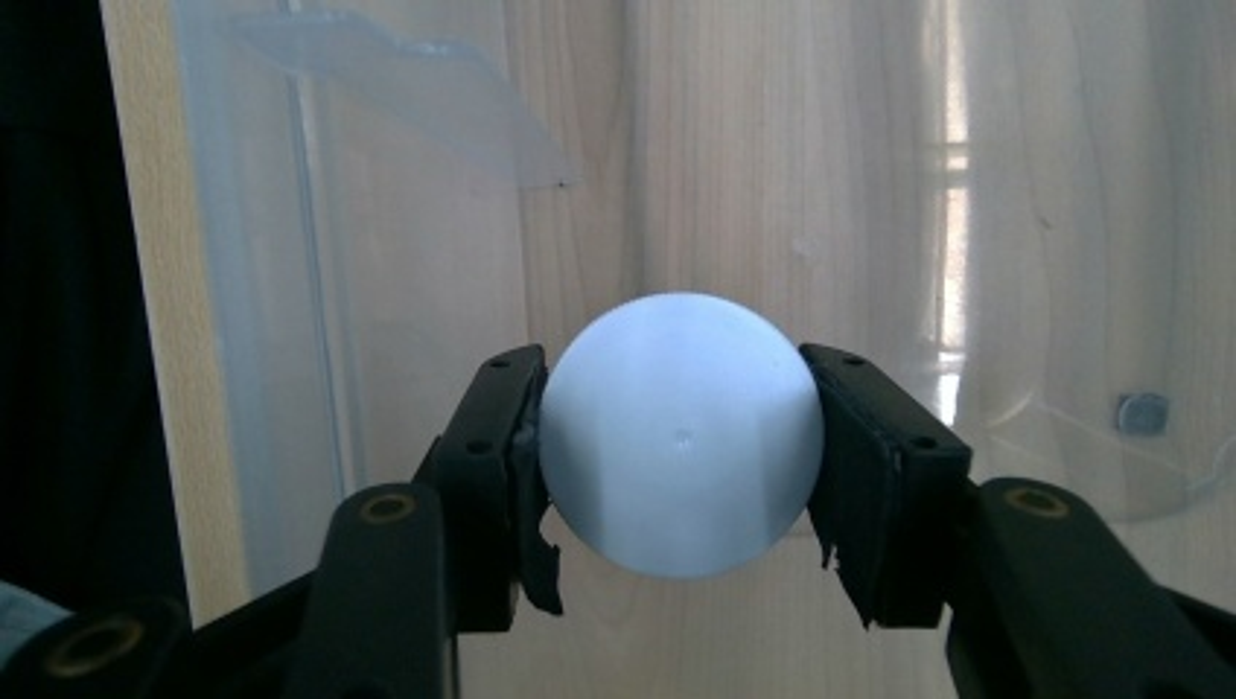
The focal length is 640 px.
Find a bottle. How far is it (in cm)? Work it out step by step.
Pixel: (677, 449)
Opposite edges: (682, 292), (682, 578)
Size in the image = 578 - 292 = 286 px
Actual size ≈ 3.6 cm
Depth = focal length * actual size / size in the image = 640 * 3.6 / 286 = 8.1 cm
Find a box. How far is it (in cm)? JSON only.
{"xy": [1024, 219], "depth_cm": 14.8}
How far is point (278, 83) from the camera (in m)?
0.155
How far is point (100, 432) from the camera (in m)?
0.226
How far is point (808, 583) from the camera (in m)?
0.163
